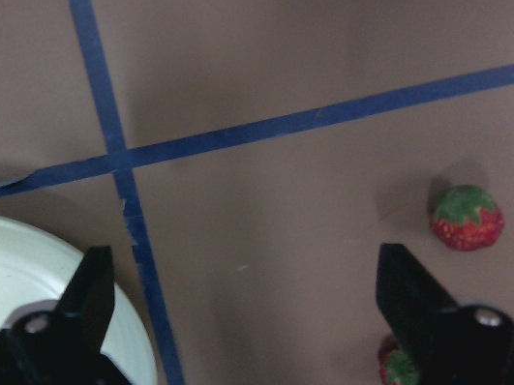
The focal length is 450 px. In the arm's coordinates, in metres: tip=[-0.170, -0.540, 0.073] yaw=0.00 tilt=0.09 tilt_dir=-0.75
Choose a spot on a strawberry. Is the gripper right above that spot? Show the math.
Strawberry: at (468, 218)
Where the gripper would land: (227, 188)
Error right in the image ≈ 0.114 m
Error up in the image ≈ -0.011 m
Image right, in the arm's axes = (cos(yaw), sin(yaw)) = (cos(0.00), sin(0.00)) = (1.000, 0.000)
Image up, in the arm's axes = (-sin(yaw), cos(yaw)) = (0.000, 1.000)
Move = error right * image right + error up * image up = 0.114 * (1.000, 0.000) + (-0.011) * (0.000, 1.000) = (0.114, -0.011) m
Target = tip + move = (-0.170, -0.540) + (0.114, -0.011) = (-0.056, -0.551) m
Distance to move = sqrt(0.114^2 + (-0.011)^2) = 0.115 m
Lined up (within 0.02 m)? 0.115 >= 0.02, so no
